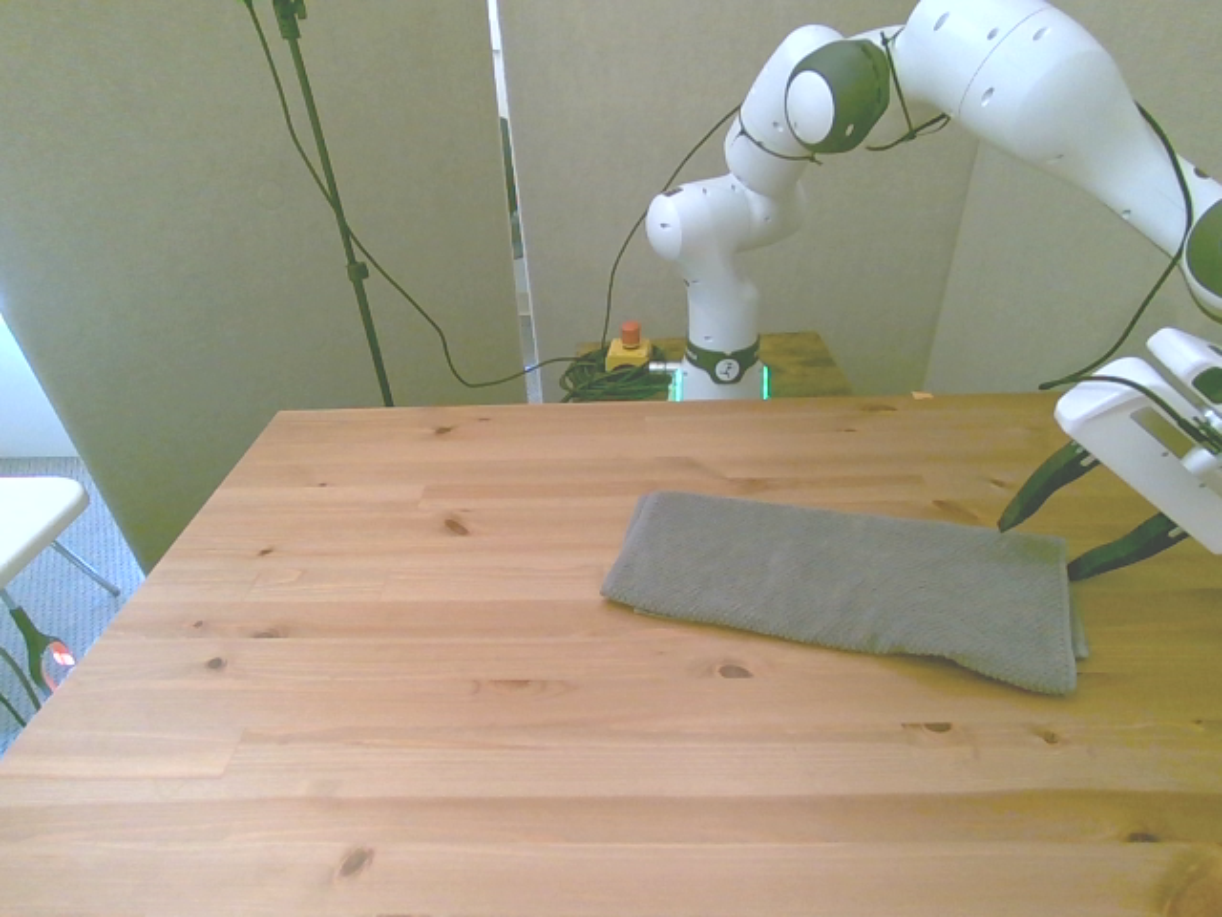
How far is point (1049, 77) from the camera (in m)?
0.620
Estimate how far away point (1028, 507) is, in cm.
64.3
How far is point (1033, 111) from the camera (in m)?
0.636
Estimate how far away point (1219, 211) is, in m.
0.554
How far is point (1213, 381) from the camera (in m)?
0.540
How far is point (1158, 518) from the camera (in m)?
0.637
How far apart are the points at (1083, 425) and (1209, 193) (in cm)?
25.7
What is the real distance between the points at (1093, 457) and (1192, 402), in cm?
7.8
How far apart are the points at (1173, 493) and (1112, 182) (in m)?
0.291
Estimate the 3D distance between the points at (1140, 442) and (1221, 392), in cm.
6.3
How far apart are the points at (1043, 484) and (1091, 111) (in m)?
0.317
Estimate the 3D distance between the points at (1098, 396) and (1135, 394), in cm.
2.3
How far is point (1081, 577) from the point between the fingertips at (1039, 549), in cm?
4.3
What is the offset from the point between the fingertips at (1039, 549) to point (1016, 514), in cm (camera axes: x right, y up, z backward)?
-3.3, 3.3, 2.3
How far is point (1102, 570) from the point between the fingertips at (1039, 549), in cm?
5.2
